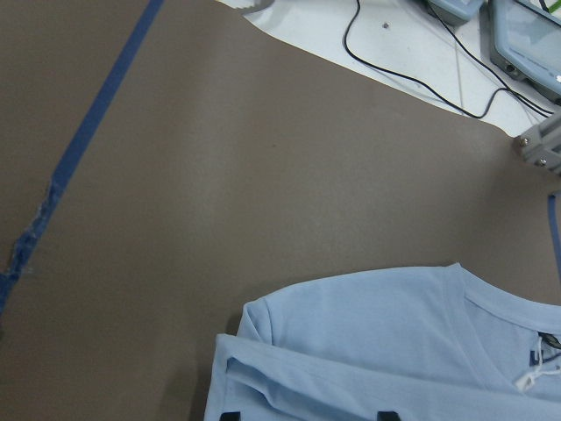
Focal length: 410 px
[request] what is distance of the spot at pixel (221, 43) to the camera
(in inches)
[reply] Around 13.1 in
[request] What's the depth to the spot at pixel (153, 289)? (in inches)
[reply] Around 9.0 in
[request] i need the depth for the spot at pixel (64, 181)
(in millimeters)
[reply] Around 238 mm
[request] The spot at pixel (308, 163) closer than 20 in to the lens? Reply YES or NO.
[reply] YES
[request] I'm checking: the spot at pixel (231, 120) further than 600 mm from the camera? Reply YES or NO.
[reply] NO
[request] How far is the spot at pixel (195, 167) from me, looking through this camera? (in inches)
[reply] Around 10.7 in
